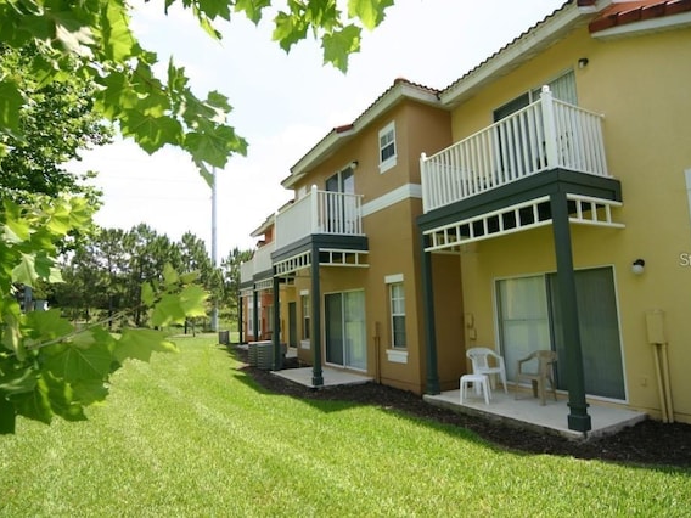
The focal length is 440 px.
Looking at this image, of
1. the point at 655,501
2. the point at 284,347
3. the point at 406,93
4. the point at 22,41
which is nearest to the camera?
the point at 22,41

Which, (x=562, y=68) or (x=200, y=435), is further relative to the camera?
(x=562, y=68)

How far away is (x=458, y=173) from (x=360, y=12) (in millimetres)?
7055

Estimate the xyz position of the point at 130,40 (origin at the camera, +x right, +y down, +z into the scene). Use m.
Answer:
(-0.78, -0.80, 1.66)

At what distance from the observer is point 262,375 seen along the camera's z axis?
1332cm

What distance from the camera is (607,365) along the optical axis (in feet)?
23.6

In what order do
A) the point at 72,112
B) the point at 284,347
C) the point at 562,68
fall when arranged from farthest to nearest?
the point at 284,347
the point at 72,112
the point at 562,68

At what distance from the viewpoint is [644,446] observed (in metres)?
5.53

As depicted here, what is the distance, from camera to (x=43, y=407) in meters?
1.28

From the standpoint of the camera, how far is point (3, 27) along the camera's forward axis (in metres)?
1.46

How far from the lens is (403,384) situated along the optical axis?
1022cm

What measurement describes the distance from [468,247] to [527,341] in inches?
95.6

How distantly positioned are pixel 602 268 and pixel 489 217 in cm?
205

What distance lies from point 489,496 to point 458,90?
8488 mm

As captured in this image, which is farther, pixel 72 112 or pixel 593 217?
pixel 72 112

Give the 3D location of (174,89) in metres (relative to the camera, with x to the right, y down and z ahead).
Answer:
(-0.63, -0.63, 1.68)

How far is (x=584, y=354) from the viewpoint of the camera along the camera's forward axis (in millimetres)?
7546

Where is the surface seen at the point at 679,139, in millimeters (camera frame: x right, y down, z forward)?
(4940, -1772, 6385)

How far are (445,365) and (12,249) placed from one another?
925 cm

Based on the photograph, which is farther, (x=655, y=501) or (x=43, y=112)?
(x=43, y=112)

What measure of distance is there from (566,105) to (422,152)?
3626 mm

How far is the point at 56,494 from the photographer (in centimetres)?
471

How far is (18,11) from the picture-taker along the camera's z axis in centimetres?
146
